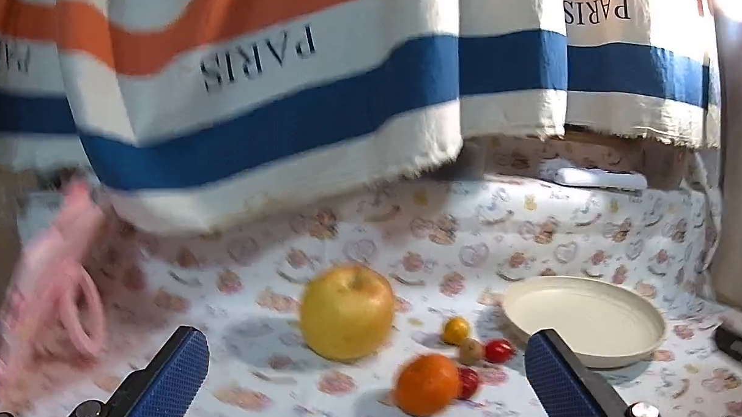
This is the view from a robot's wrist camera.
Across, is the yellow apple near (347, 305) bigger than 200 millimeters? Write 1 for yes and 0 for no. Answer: 0
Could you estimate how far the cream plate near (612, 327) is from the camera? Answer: About 34.1 centimeters from the camera.
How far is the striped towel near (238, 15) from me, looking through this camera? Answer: 32.0 centimeters from the camera.
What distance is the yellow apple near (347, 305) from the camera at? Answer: It's roughly 30.4 centimeters from the lens.
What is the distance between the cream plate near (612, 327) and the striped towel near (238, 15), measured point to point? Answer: About 51.8 centimeters.
